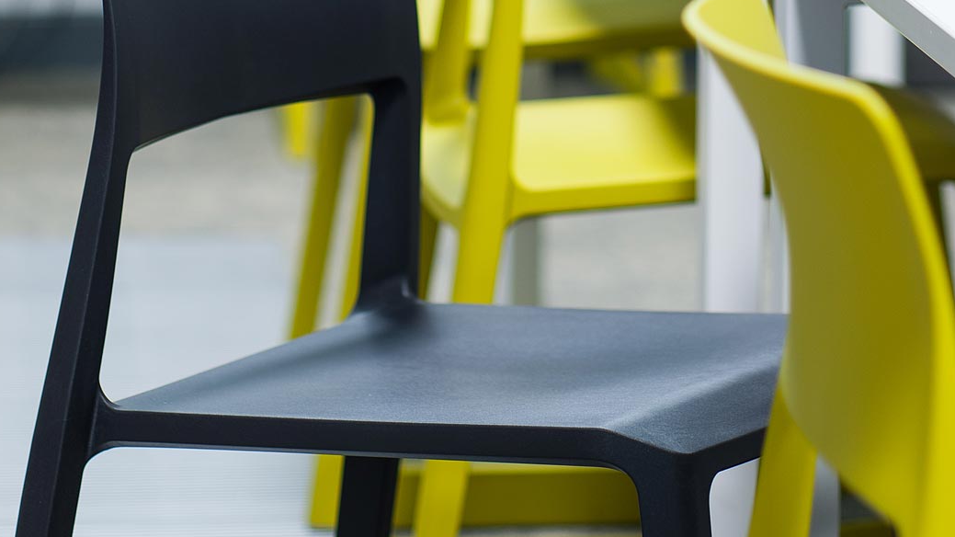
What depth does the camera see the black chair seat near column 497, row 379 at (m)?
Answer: It's roughly 1.868 m from the lens.
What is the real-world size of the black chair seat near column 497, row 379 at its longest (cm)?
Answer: It measures roughly 47.4 cm.
